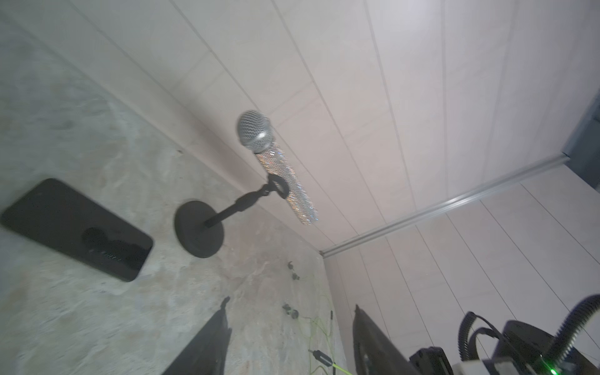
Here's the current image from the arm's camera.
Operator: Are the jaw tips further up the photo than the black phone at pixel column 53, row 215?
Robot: no
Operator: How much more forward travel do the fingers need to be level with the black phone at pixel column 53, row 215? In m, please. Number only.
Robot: 0.146
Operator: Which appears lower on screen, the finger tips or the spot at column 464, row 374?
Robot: the spot at column 464, row 374
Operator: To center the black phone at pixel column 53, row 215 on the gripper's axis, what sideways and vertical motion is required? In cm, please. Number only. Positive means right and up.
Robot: (-28.2, -4.2)
